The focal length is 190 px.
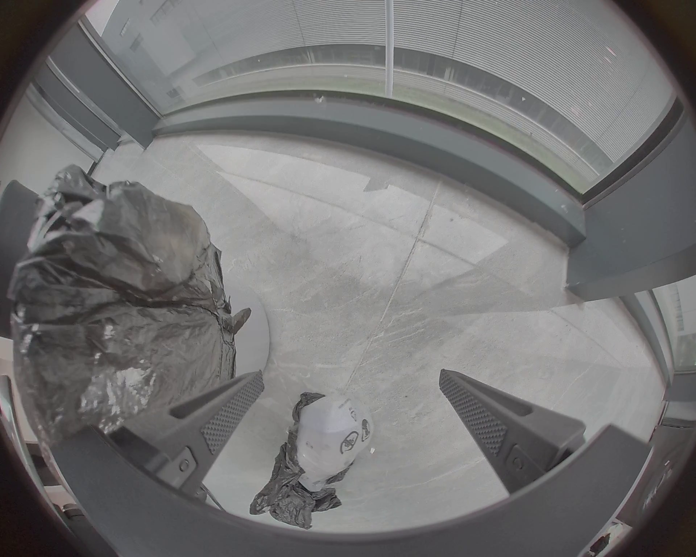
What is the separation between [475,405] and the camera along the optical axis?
5.9 cm
